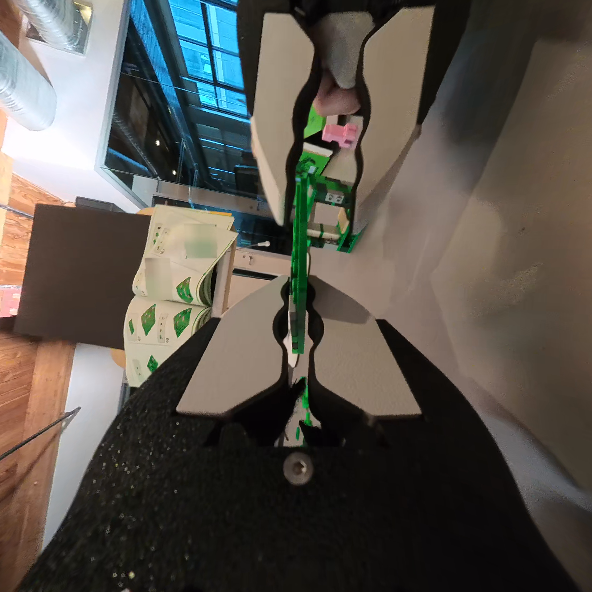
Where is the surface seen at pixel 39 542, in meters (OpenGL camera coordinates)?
(-3.305, -3.174, -3.194)

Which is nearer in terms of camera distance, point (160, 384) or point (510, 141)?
point (160, 384)

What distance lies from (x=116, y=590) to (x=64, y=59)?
382.1cm

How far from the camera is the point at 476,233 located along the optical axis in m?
0.123

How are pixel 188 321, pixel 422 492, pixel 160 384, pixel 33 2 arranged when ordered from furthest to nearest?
pixel 33 2 → pixel 188 321 → pixel 160 384 → pixel 422 492

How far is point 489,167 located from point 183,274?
17.43 inches

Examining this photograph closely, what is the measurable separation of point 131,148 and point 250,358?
191.61 inches

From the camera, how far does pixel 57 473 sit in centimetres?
331.1

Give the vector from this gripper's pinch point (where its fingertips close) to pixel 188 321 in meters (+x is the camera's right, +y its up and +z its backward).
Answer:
(-0.192, -0.054, -0.299)

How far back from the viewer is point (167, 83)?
398.9 cm

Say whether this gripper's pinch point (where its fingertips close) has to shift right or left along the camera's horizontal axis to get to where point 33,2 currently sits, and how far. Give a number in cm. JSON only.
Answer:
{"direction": "left", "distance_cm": 203.5}

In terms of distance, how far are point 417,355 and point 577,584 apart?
0.078 metres

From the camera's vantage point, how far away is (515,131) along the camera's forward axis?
0.110m

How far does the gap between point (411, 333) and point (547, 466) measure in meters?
0.084

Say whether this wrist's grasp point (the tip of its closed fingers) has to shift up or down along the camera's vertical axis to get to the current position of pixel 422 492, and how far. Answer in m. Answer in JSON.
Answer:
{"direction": "down", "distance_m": 0.046}

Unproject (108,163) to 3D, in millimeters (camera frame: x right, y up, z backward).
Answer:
(-2328, 1639, -3081)

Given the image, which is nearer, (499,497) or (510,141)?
(499,497)

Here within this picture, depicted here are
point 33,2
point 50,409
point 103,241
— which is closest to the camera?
point 103,241

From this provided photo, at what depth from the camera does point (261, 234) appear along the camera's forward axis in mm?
4222

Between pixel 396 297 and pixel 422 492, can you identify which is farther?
pixel 396 297

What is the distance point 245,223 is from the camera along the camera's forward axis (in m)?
4.100

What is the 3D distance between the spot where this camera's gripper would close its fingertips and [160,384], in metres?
0.090

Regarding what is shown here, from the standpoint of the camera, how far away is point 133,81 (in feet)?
11.609

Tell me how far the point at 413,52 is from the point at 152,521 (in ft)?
0.563

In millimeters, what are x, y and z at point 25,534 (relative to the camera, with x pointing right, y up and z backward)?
(-3443, -3039, -3161)

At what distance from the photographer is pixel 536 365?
9.0 cm

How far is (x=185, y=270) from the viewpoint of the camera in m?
0.452
